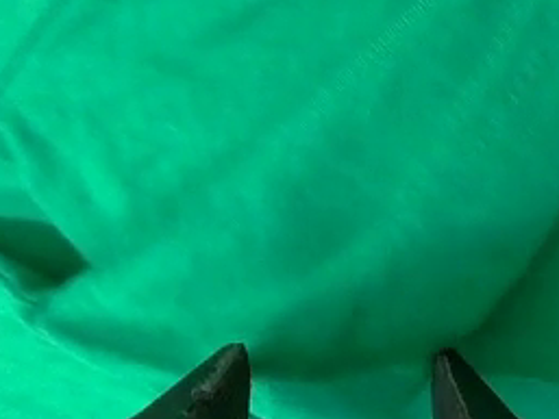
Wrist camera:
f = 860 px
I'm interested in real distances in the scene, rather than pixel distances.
[request] What is the Euclidean distance between the point at (288, 111) and the point at (377, 246)?
[reply] 3.0cm
[request] I'd like the distance from the camera to the wrinkled cloth at pixel (377, 107). Not visible? Then just say "can't see it".
[reply] 14.4cm
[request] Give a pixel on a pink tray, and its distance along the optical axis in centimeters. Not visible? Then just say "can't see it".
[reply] can't see it
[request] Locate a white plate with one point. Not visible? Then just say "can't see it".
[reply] can't see it
